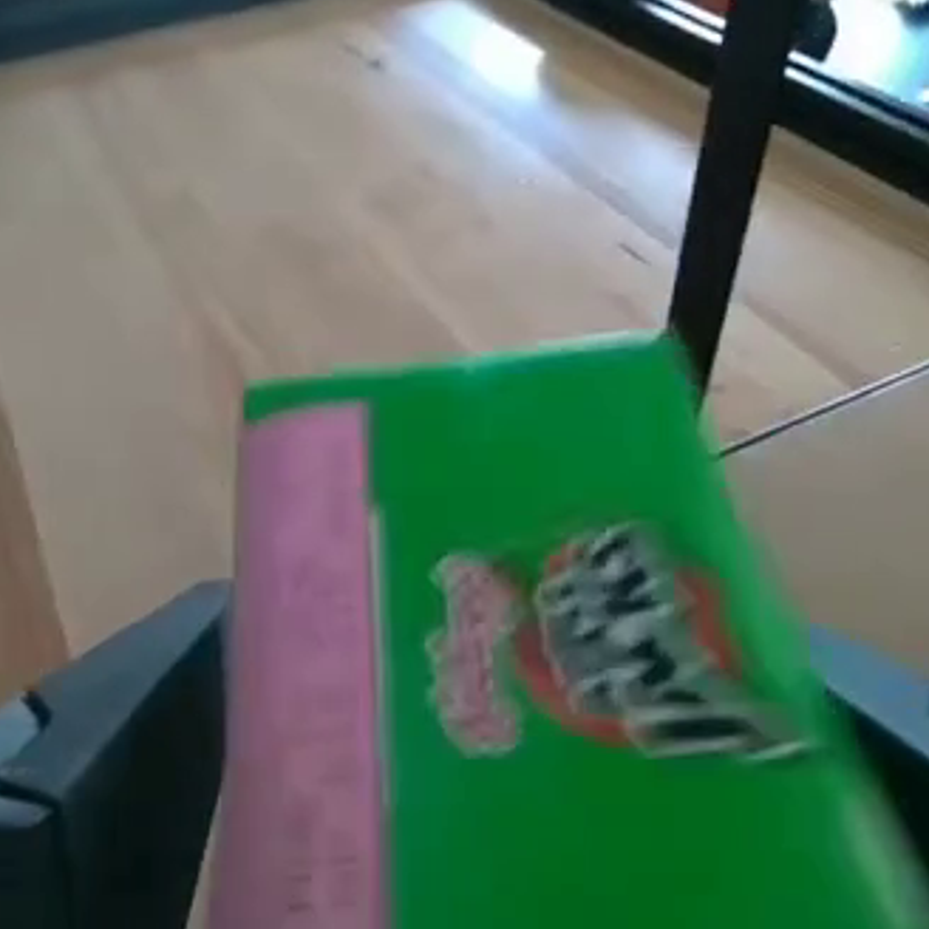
Question: Is the gap between the fingertips and the green cereal box @ [548, 777] smaller than 10 cm? (yes/no)
Answer: Yes.

